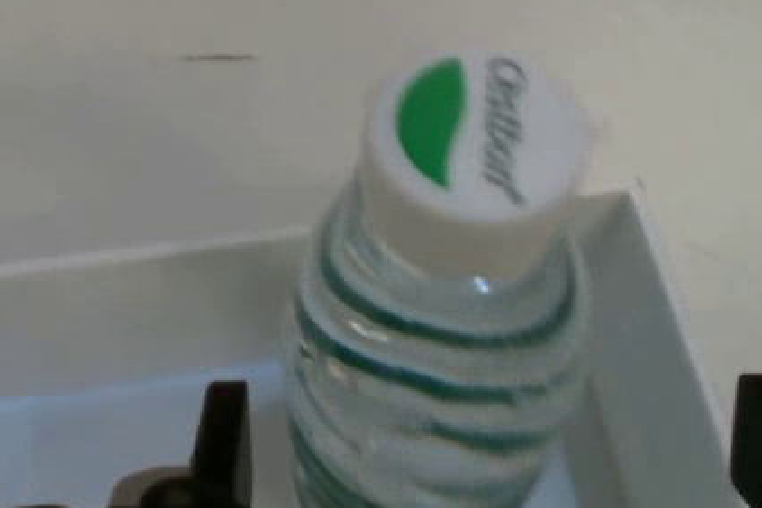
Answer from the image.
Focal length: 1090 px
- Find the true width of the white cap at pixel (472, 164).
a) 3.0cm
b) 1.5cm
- a
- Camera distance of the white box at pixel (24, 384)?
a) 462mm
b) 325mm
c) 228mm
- b
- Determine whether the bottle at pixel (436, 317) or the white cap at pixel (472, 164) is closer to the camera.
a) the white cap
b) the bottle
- a
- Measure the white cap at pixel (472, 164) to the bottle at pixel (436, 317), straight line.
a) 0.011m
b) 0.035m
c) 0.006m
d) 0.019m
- b
